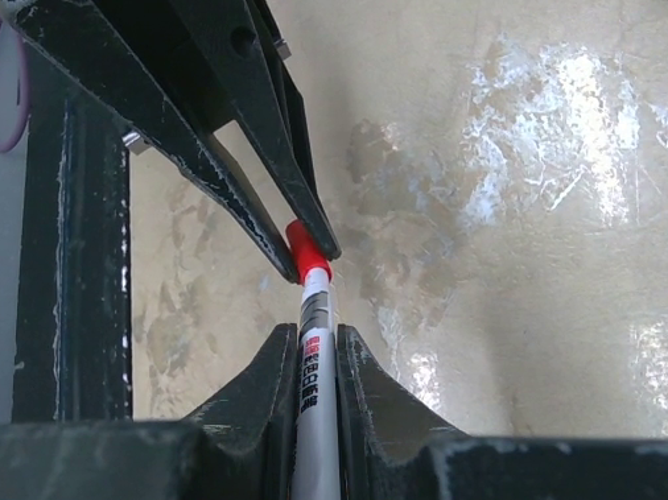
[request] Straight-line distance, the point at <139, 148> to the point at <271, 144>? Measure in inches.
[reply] ~9.2 inches.
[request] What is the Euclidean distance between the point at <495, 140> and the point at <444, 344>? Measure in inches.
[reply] ~4.2 inches.
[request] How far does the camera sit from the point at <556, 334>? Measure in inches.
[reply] ~9.1 inches.
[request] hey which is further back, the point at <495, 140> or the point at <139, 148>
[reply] The point at <139, 148>.
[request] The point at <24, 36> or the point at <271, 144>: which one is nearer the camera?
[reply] The point at <24, 36>.
